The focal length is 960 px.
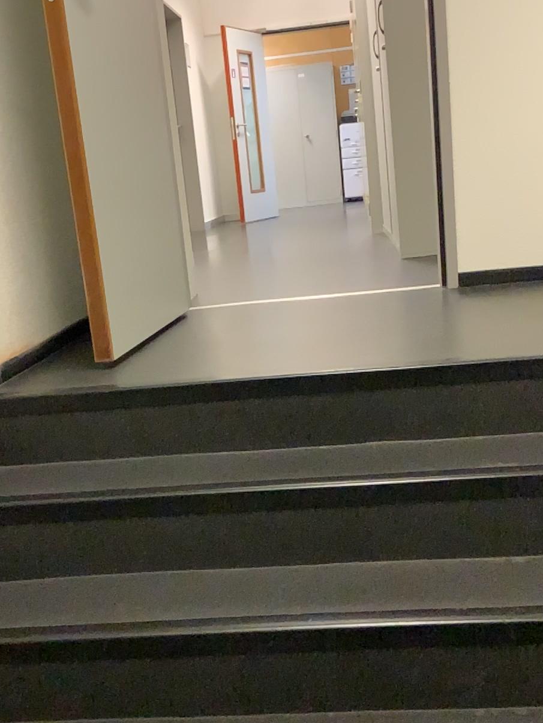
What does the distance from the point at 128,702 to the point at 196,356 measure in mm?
989

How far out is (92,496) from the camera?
77.0 inches

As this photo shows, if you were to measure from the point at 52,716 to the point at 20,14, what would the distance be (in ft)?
6.12

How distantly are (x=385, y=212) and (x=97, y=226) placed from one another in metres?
2.64

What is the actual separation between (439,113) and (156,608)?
1958 millimetres

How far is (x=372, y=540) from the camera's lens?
1886mm

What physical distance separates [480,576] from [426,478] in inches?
9.0

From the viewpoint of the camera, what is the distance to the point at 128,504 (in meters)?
1.94

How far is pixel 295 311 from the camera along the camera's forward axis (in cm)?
304

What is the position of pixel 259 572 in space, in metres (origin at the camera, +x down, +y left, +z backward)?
(0.41, 0.02, -1.87)

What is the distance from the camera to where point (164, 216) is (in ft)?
9.95

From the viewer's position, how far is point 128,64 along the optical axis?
2813 mm

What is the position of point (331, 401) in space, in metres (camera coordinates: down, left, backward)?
(0.09, -0.13, -2.14)

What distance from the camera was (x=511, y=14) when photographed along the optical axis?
3.09 m

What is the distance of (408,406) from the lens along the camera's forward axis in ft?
6.99

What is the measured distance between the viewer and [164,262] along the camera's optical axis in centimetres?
300

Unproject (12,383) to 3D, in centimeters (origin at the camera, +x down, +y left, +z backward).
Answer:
(5, 63, -230)
